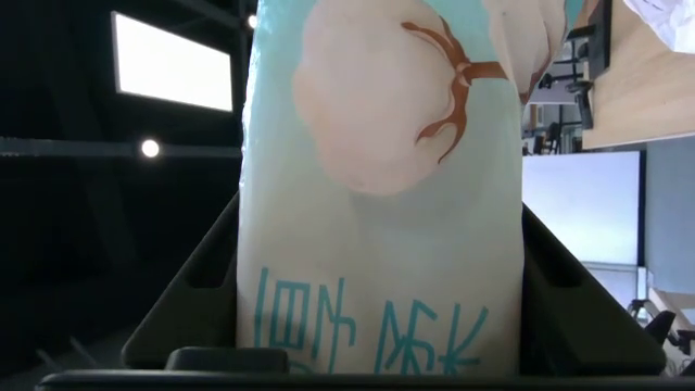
Prompt: Give me the difference in range between the spot at pixel (665, 84) and the spot at pixel (690, 82), the first being farther.
[1] 14 centimeters
[2] 9 centimeters
[3] 6 centimeters
[4] 21 centimeters
Response: 2

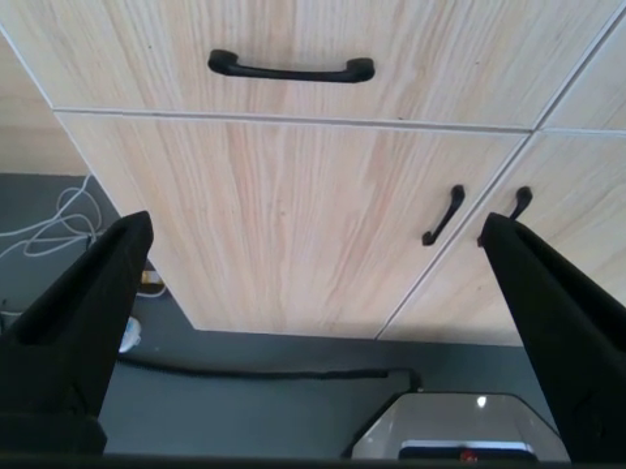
Prompt: Give me the difference in range between the spot at pixel (5, 276) and the spot at pixel (283, 159), the first being farther.
[1] 108 centimeters
[2] 63 centimeters
[3] 186 centimeters
Response: 2

